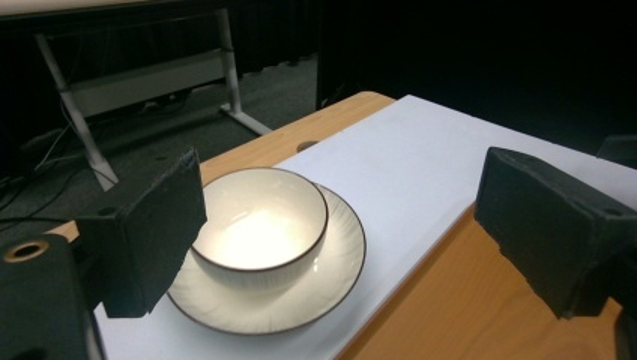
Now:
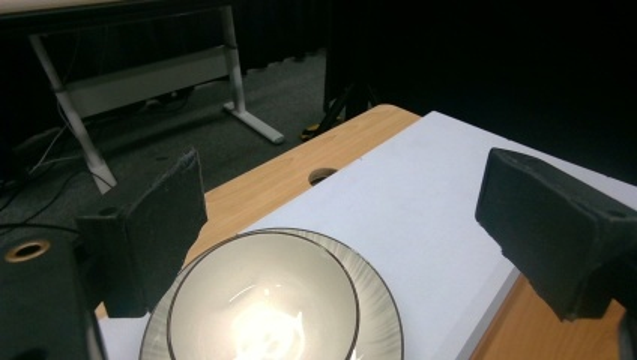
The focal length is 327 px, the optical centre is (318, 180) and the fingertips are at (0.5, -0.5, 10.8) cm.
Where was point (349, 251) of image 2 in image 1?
[328, 191]
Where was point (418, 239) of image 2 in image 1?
[387, 189]
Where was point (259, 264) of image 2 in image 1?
[252, 193]
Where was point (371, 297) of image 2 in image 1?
[345, 223]
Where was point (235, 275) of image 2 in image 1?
[232, 200]
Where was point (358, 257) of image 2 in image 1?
[335, 195]
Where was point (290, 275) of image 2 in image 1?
[278, 198]
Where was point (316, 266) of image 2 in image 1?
[298, 192]
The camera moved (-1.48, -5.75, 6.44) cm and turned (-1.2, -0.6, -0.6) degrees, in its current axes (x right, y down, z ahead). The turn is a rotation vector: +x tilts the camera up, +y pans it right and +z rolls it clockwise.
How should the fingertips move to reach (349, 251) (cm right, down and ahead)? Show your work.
In image 1: (328, 191)
Lens distortion: small
Without the rotation = (328, 191) rotated by (1.2, 0.6, 0.6) degrees = (331, 184)
Shift in y = 184 − 251 = -67 px
Pixels from centre = 184 − 180 = 4 px
Depth = (focal length × move down − pixels from centre × move ahead) / shift = (327 × (-5.75) − 4 × 6.44) / (-67) = (-1880.25 − 25.76) / (-67) = -1906.01 / (-67) = 28.4 cm
Right of the camera = (x − centre x) × depth / focal length = (349 − 318) × 28.4 / 327 = 2.7 cm
Down from the camera = (y − centre y) × depth / focal length = (251 − 180) × 28.4 / 327 = 6.2 cm
Offset = (right, down, depth) − fingertips = (2.7, 6.2, 28.4) − (0.5, -0.5, 10.8) = (2.2, 6.7, 17.6) cm
Between the fingers? no
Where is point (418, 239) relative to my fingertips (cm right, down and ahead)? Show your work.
In image 1: (387, 189)
Lens distortion: small
Without the rotation = (387, 189) rotated by (1.2, 0.6, 0.6) degrees = (390, 183)
Shift in y = 183 − 239 = -56 px
Pixels from centre = 183 − 180 = 3 px
Depth = (focal length × move down − pixels from centre × move ahead) / shift = (327 × (-5.75) − 3 × 6.44) / (-56) = (-1880.25 − 19.32) / (-56) = -1899.57 / (-56) = 33.9 cm
Right of the camera = (x − centre x) × depth / focal length = (418 − 318) × 33.9 / 327 = 10.4 cm
Down from the camera = (y − centre y) × depth / focal length = (239 − 180) × 33.9 / 327 = 6.1 cm
Offset = (right, down, depth) − fingertips = (10.4, 6.1, 33.9) − (0.5, -0.5, 10.8) = (9.9, 6.6, 23.1) cm
Between the fingers? no
